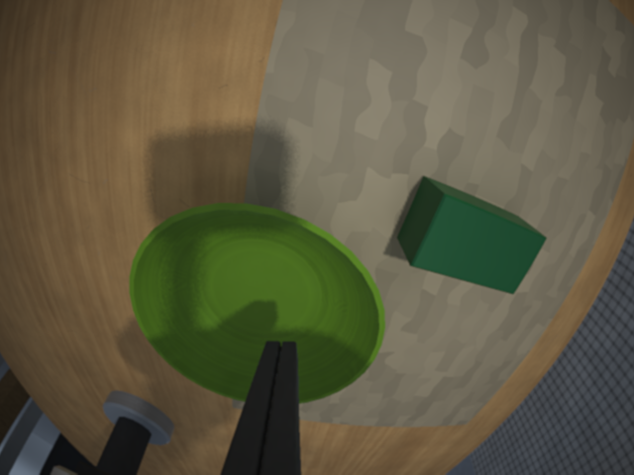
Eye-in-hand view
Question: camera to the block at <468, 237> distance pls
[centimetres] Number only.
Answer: 12.5

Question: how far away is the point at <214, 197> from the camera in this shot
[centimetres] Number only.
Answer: 15.6

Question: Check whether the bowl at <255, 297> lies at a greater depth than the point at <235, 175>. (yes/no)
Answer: yes

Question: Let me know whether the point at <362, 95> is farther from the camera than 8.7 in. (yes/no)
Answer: no

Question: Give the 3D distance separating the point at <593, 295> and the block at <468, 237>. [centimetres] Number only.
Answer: 19.2

